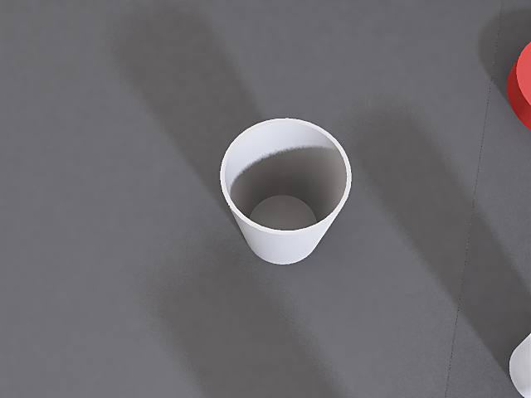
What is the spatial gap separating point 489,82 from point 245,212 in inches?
10.21

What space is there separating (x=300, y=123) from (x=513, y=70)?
236 mm

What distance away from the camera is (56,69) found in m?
0.576

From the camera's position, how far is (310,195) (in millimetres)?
500

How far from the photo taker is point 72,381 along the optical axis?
459mm

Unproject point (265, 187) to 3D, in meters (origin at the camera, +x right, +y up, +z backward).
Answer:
(0.000, 0.009, -0.503)

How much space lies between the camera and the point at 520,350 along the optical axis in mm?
439

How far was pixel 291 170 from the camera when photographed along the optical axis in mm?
487

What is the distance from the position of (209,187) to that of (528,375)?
0.908ft

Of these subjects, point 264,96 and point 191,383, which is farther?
point 264,96

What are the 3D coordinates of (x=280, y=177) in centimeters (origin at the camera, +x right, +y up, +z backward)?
(1.1, 1.7, -49.7)

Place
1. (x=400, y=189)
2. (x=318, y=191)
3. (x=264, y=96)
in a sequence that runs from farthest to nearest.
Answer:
(x=264, y=96)
(x=400, y=189)
(x=318, y=191)

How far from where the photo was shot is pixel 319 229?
41.5cm

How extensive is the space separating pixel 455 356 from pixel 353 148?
18.8cm

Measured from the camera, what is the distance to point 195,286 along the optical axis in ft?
1.604

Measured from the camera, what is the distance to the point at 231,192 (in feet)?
1.445

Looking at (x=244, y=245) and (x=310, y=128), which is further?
(x=244, y=245)
